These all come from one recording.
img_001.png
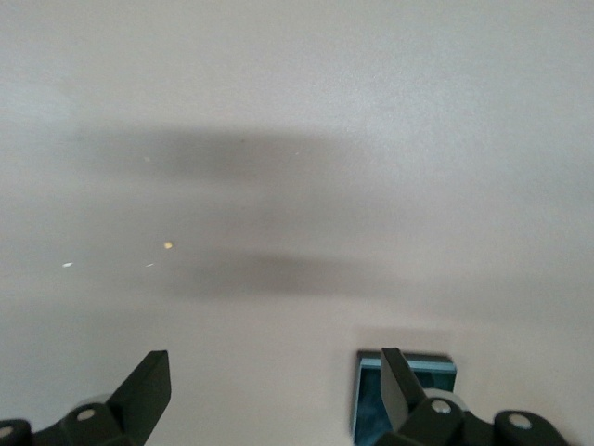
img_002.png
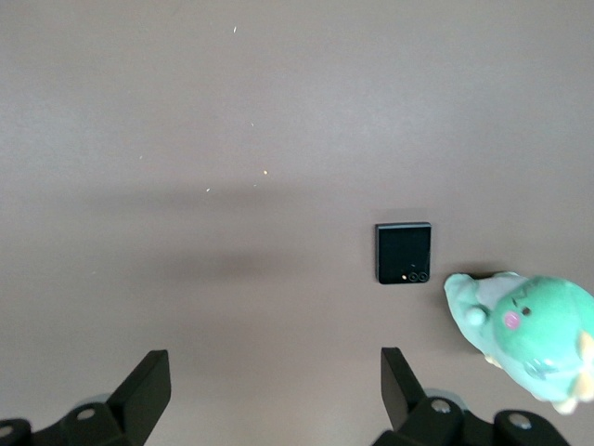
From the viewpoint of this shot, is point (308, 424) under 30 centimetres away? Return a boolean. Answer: False
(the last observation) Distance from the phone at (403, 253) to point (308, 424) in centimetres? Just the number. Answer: 30.6
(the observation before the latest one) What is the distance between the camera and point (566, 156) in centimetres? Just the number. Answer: 23.9
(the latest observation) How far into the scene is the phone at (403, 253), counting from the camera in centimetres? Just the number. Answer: 48.8
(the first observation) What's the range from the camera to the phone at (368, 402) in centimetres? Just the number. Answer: 28.2
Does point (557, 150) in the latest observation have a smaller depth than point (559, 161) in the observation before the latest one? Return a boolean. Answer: False
